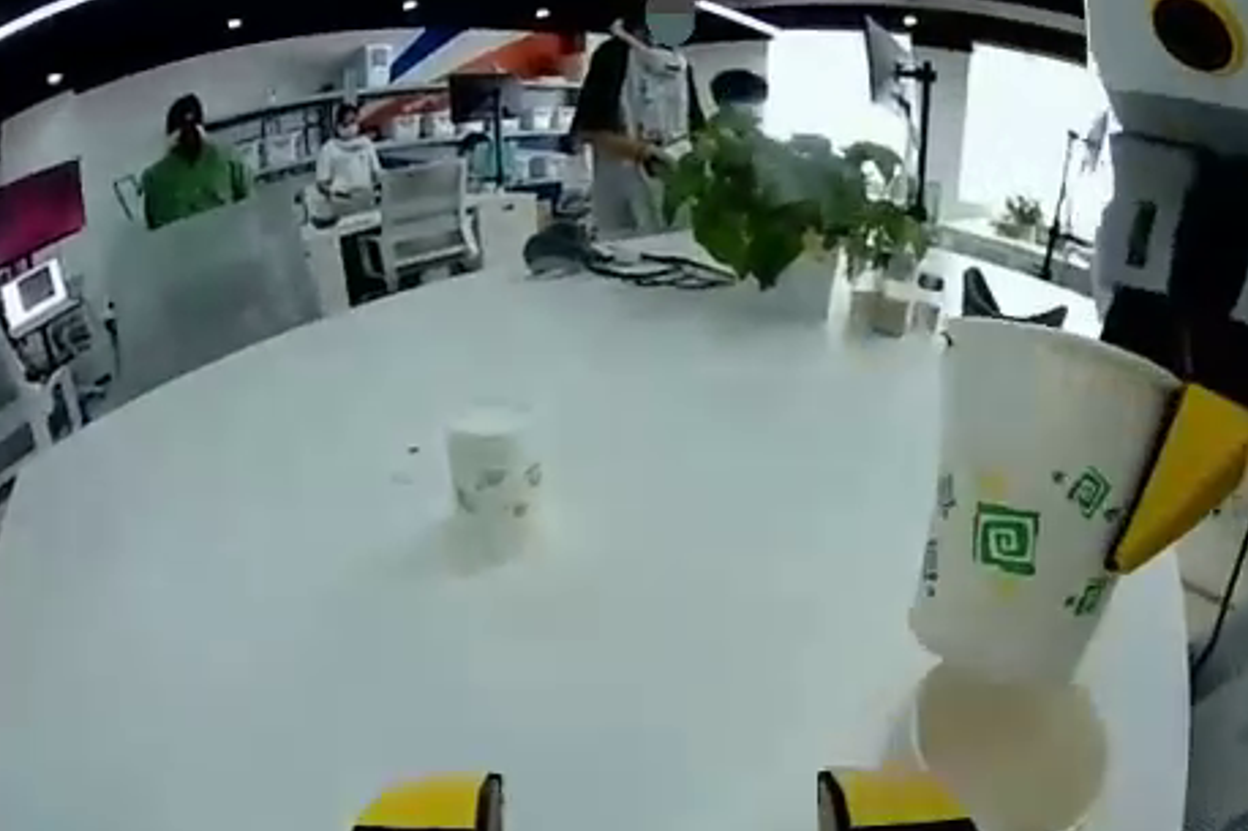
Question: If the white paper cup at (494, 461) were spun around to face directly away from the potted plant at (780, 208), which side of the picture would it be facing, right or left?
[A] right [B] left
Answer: [B]

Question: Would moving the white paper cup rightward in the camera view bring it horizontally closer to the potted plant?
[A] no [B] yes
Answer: [B]

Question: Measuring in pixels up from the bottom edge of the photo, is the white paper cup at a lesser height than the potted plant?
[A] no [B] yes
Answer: [B]

